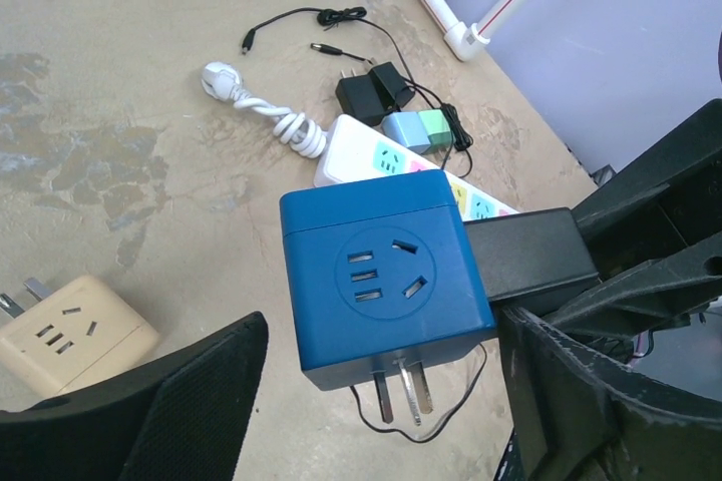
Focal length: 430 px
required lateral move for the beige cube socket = Left.
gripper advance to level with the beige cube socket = 0.034 meters.
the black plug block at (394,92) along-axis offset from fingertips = 0.365 meters.
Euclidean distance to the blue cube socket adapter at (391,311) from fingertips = 0.024 meters.
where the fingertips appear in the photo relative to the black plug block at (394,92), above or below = Below.
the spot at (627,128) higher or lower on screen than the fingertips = Higher.
